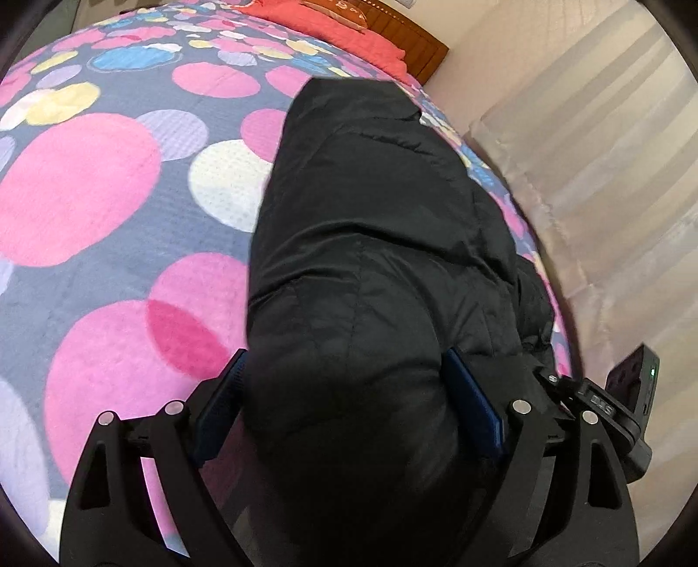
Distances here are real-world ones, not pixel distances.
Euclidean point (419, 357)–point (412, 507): 2.3 inches
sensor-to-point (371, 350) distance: 3.7 inches
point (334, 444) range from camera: 3.1 inches
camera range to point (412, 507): 2.6 inches
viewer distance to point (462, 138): 36.9 inches
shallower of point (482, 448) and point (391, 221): point (482, 448)
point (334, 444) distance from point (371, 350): 1.4 inches
